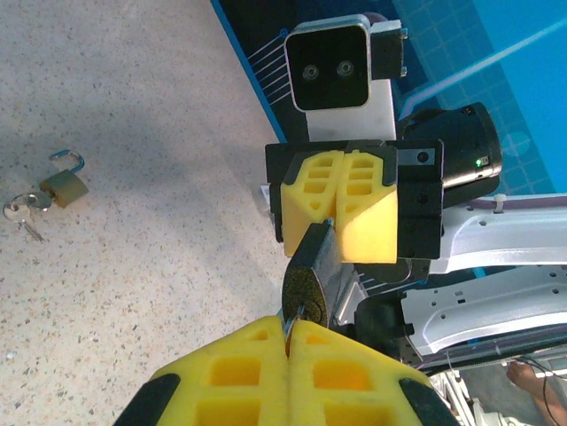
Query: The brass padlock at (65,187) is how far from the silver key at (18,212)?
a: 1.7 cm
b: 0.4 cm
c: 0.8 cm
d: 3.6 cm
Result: d
